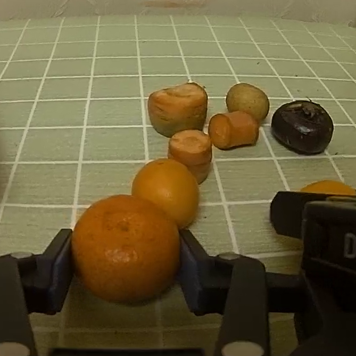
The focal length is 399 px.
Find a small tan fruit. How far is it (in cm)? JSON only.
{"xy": [247, 99], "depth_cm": 23.6}
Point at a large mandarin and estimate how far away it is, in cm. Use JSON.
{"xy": [124, 237], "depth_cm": 13.0}
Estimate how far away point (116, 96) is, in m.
0.28
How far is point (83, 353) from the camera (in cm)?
6.2
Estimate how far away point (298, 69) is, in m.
0.32
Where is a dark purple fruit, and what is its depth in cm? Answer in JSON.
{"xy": [302, 127], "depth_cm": 22.2}
